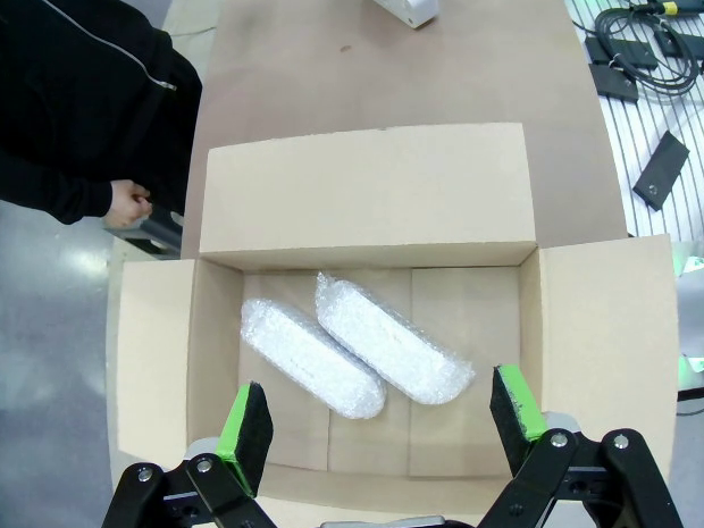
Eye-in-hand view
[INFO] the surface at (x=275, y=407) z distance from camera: 48 centimeters
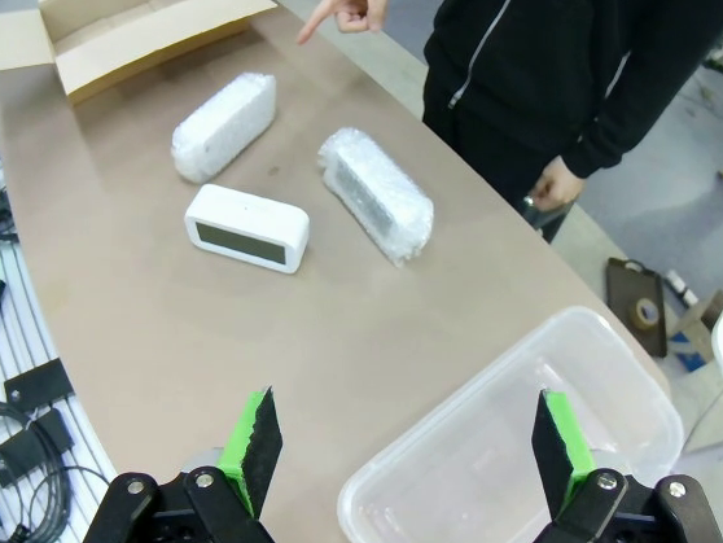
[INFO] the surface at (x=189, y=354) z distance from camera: 49 centimeters
